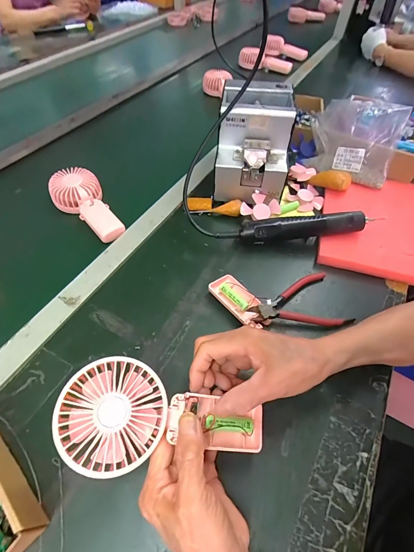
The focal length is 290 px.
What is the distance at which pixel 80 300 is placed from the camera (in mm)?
411

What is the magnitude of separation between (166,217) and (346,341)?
353 mm

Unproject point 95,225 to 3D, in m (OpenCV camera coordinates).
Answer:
(-0.189, -0.086, 0.488)

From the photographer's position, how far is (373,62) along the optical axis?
2.986 ft

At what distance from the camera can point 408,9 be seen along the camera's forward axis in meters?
0.978

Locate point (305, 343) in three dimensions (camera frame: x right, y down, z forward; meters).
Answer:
(0.096, 0.066, 0.279)

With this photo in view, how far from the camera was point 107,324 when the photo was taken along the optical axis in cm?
39.1

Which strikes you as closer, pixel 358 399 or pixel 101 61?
pixel 358 399

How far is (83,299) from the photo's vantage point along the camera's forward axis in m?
0.412

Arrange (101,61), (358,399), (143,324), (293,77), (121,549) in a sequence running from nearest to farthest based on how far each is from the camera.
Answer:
1. (121,549)
2. (358,399)
3. (143,324)
4. (293,77)
5. (101,61)

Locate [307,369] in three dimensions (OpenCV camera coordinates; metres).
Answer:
(0.090, 0.084, 0.257)

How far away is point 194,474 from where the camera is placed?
22.0 centimetres

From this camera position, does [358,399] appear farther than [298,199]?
No

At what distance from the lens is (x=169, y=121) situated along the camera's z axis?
110.4cm

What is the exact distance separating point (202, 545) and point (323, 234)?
41.7cm

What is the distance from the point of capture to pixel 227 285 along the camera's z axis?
41.7 cm

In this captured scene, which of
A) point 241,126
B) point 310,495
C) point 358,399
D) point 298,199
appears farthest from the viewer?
point 298,199

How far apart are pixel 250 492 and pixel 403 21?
1.414m

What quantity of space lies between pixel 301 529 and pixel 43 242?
740 mm

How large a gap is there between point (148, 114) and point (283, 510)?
1.181m

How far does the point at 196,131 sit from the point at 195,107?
0.084 m

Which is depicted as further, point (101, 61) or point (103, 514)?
point (101, 61)

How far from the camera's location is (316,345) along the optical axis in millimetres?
281
